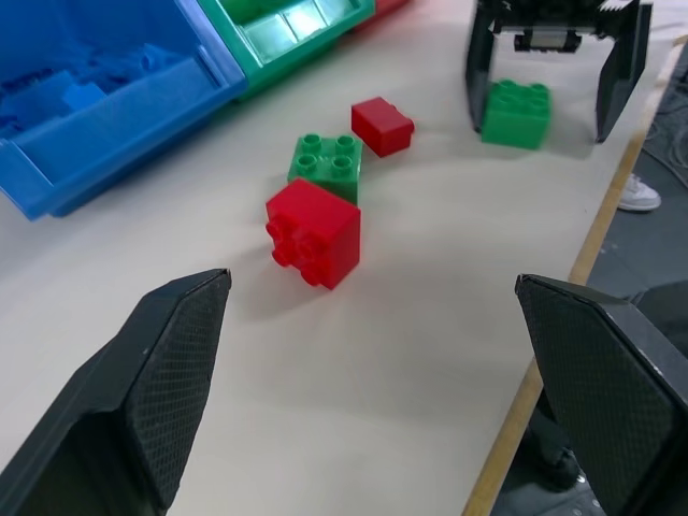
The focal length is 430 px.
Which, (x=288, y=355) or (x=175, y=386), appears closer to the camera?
(x=175, y=386)

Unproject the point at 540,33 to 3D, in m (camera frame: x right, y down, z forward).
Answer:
(0.110, -0.127, 0.235)

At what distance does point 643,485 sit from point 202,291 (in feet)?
0.265

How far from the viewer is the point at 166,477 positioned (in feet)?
0.218

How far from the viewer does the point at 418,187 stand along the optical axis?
0.215 meters

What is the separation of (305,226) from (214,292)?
72mm

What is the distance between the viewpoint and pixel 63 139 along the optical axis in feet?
0.601

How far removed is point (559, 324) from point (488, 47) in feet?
0.666

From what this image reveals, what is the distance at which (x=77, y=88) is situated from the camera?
19.5cm

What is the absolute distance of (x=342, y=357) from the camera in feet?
0.508

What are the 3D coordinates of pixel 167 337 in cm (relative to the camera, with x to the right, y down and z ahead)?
(-2.8, 1.2, 6.7)

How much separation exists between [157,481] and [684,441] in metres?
0.076

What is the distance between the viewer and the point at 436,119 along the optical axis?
25.0cm

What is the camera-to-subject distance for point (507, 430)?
0.137 metres

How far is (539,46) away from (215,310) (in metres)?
0.247

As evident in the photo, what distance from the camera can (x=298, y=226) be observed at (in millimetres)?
163

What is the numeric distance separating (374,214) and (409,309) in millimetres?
57

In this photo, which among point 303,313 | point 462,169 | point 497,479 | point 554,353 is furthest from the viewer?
point 462,169

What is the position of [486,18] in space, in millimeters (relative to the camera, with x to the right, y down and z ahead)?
(80, -135, 234)

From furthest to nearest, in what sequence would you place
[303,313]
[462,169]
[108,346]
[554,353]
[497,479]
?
[462,169], [303,313], [497,479], [554,353], [108,346]

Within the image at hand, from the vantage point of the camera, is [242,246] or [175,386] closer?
[175,386]

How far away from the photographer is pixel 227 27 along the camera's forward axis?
22.9 centimetres
